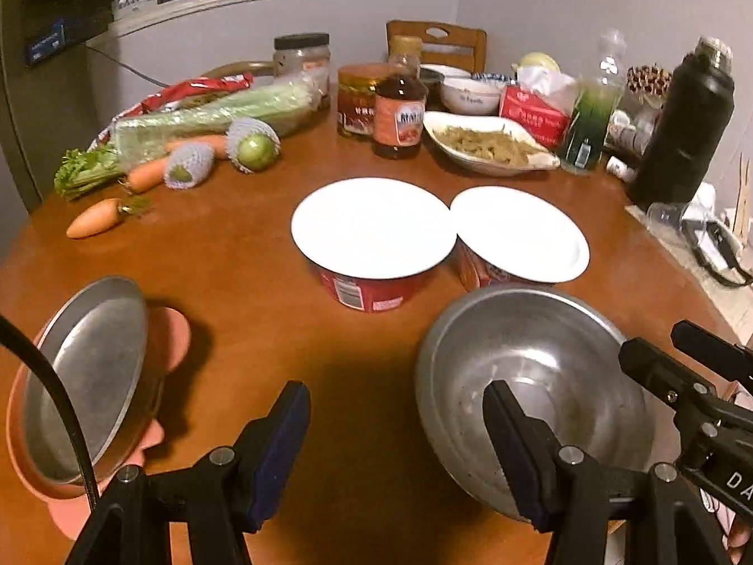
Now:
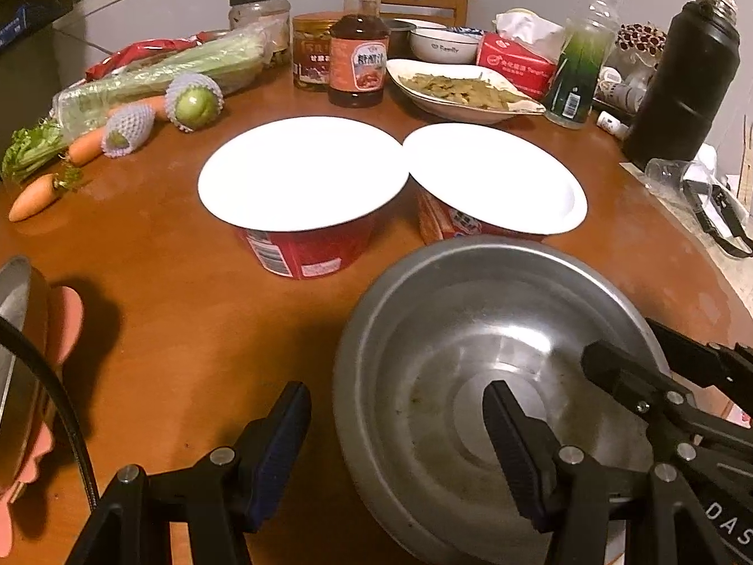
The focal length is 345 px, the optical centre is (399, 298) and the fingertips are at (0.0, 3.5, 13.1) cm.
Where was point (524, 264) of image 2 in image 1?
[540, 303]
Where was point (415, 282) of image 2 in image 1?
[465, 317]
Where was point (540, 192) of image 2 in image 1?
[552, 245]
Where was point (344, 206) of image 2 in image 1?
[409, 256]
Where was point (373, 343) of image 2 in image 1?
[439, 361]
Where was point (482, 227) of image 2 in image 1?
[510, 277]
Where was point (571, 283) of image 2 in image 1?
[576, 318]
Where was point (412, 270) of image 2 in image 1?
[462, 309]
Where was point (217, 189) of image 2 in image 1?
[308, 240]
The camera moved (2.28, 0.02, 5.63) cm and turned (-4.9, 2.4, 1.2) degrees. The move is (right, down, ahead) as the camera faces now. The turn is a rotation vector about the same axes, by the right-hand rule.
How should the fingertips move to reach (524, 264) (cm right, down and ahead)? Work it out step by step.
In image 1: (540, 303)
Lens distortion: small
Corrected for the turn = (540, 303) rotated by (4.9, -2.4, -1.2) degrees = (524, 271)
Disparity in y = 271 − 264 = 7 px, too small to triangulate
Depth by eye ≈ 15.5 cm
Right of the camera ≈ 5.9 cm
Down from the camera ≈ -1.6 cm
From the fingertips = (right, down, depth) − fingertips = (5.9, -1.6, 15.5) − (0.0, 3.5, 13.1) = (5.9, -5.1, 2.4) cm
Would the fingertips close on that exact spot? no
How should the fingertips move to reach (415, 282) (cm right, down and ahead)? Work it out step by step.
In image 1: (465, 317)
Lens distortion: small
Corrected for the turn = (465, 317) rotated by (4.9, -2.4, -1.2) degrees = (450, 286)
Disparity in x = 450 − 415 = 35 px
Pixels from centre = 450 − 399 = 51 px
Depth = (focal length × move right − pixels from centre × move ahead) ÷ disparity = (345 × 2.28 − 51 × 5.63) ÷ 35 = (786.6 − 287.13) ÷ 35 = 499.47 ÷ 35 = 14.3 cm
Right of the camera = (x − centre x) × depth ÷ focal length = (415 − 399) × 14.3 ÷ 345 = 0.7 cm
Down from the camera = (y − centre y) × depth ÷ focal length = (282 − 298) × 14.3 ÷ 345 = -0.7 cm
From the fingertips = (right, down, depth) − fingertips = (0.7, -0.7, 14.3) − (0.0, 3.5, 13.1) = (0.7, -4.2, 1.2) cm
Would the fingertips close on that exact spot? no
